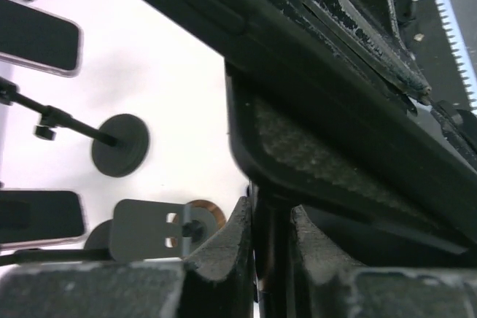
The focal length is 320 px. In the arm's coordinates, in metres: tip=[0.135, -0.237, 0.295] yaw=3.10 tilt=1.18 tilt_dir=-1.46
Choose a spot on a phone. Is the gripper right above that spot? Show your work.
Phone: at (12, 218)
Spot straight below the gripper: (347, 234)
Gap right in the image ≈ -0.318 m
Gap up in the image ≈ 0.012 m
Image right, in the arm's axes = (cos(yaw), sin(yaw)) = (cos(3.10), sin(3.10)) = (-0.999, 0.042)
Image up, in the arm's axes = (-sin(yaw), cos(yaw)) = (-0.042, -0.999)
Move = gap right × image right + gap up × image up = -0.318 × (-0.999, 0.042) + 0.012 × (-0.042, -0.999) = (0.317, -0.025) m
New position = tip + move = (0.135, -0.237) + (0.317, -0.025) = (0.452, -0.262) m
Distance to move = √(0.317² + (-0.025)²) = 0.318 m
Lined up (within 0.02 m)? 0.318 ≥ 0.02, so no
